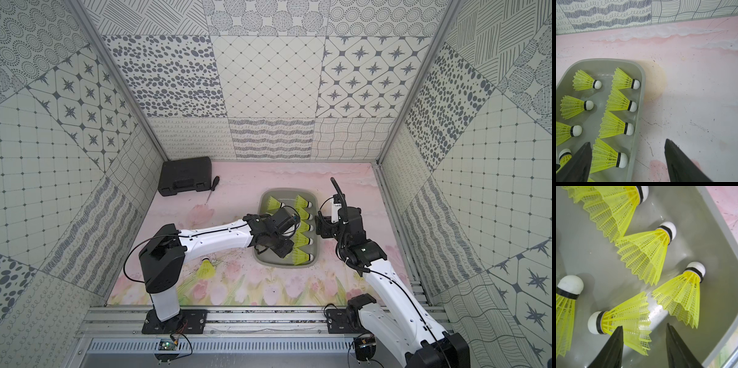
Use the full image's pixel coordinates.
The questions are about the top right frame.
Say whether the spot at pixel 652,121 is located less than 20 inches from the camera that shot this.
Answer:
yes
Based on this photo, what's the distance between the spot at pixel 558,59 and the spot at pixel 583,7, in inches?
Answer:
9.7 inches
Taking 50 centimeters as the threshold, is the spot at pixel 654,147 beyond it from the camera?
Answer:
no
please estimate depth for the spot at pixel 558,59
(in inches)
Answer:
15.4 inches
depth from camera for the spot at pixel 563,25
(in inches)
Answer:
18.3 inches
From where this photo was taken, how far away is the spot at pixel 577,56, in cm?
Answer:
39.1 centimeters
